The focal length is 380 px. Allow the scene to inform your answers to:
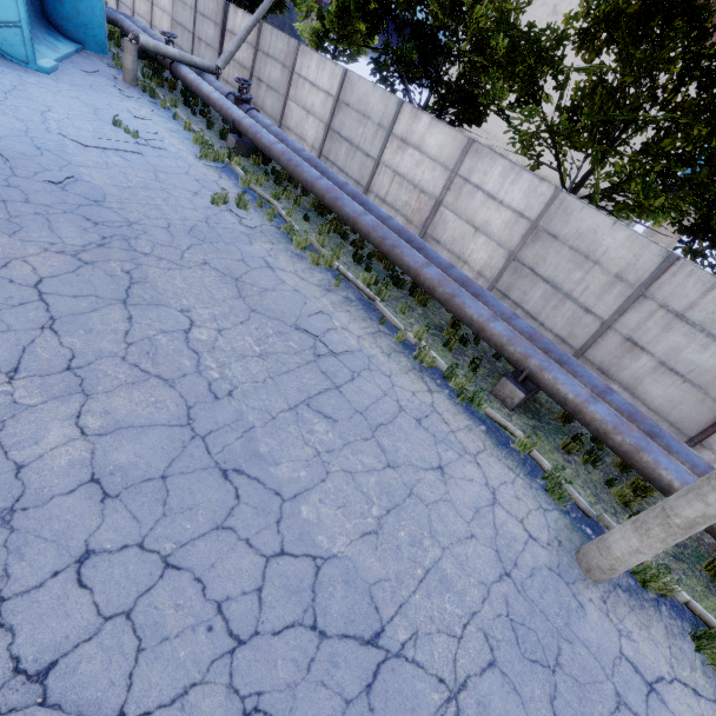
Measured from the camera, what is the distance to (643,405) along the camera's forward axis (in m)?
8.72

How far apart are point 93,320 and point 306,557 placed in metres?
4.36

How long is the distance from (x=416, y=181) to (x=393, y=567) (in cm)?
1096

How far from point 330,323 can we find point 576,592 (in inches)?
229

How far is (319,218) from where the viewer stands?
1189cm

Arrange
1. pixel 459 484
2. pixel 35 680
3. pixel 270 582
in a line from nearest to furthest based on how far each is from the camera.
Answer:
1. pixel 35 680
2. pixel 270 582
3. pixel 459 484

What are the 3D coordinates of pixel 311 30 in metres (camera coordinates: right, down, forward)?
(-2.50, -17.61, 20.12)

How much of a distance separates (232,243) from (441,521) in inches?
281

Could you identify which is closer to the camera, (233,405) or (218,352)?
(233,405)

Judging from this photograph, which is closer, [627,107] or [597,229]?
[597,229]

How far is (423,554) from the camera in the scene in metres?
4.68

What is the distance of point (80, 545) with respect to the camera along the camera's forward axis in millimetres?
3419

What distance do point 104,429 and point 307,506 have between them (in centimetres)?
248

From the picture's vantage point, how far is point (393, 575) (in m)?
4.33

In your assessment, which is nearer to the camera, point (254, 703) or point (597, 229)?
point (254, 703)

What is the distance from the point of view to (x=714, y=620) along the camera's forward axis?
219 inches

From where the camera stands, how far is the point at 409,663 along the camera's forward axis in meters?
3.74

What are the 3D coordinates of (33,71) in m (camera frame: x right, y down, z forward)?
(-10.03, -8.87, 11.65)

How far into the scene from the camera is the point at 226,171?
1177 cm

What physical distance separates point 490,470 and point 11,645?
591 cm

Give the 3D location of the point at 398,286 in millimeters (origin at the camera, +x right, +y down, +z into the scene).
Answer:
(1096, -1932, 10176)

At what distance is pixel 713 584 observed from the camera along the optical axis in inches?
249

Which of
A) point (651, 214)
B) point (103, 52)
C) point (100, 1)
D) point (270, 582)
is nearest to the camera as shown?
point (270, 582)
